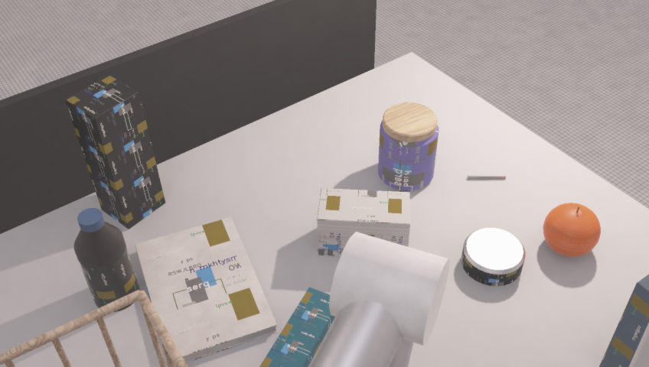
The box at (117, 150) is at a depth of 38.7 inches.
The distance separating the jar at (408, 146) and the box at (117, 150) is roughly 16.4 inches.
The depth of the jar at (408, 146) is 41.5 inches.
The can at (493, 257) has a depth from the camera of 38.4 inches.
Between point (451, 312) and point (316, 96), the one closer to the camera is point (451, 312).
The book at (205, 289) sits 38.1 inches from the camera.
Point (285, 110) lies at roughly 50.4 inches from the camera.
